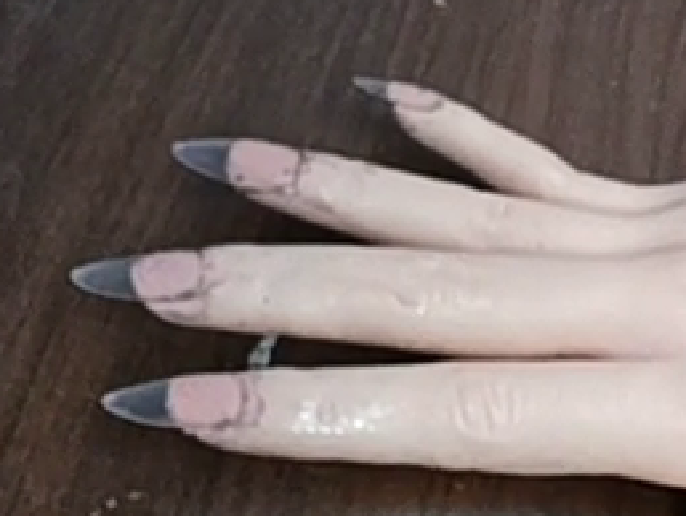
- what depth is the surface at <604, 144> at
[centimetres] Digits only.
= 19.9
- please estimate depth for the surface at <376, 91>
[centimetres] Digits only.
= 17.5
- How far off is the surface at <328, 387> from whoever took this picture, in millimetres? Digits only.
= 129
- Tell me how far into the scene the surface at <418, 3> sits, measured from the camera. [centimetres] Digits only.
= 20.7
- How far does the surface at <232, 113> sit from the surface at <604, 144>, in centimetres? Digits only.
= 8.5
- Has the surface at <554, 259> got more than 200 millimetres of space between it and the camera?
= nope
